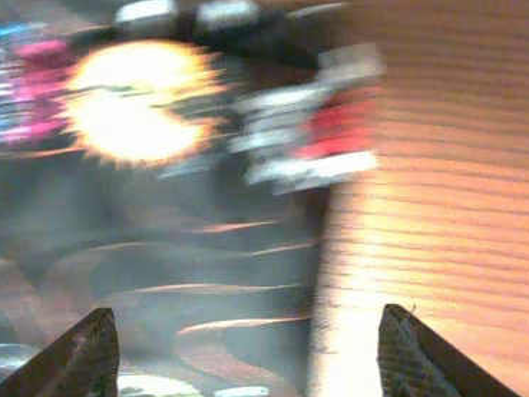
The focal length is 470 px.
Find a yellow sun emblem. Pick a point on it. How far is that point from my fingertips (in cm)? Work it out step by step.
Where the fingertips would meet: at (244, 345), depth ≈ 9.5 cm
Yellow sun emblem: at (136, 76), depth ≈ 15.4 cm
Forward = object depth - fingertip depth = 15.4 - 9.5 = 5.9 cm
Right of the fingertips ≈ -3.6 cm
Down from the fingertips ≈ -6.7 cm
Total distance = √(forward² + right² + down²) = √(5.9² + (-3.6)² + (-6.7)²) = 9.6 cm
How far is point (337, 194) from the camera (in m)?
0.162
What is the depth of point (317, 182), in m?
0.160
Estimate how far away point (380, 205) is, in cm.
16.3
